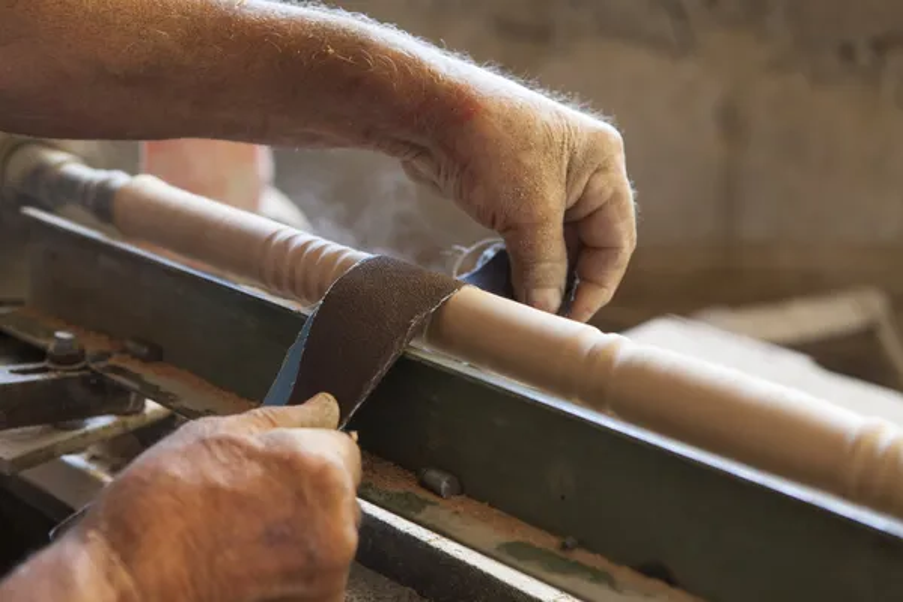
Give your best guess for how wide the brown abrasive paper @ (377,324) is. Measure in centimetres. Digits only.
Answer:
5.2
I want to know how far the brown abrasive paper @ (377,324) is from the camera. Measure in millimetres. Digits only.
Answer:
723
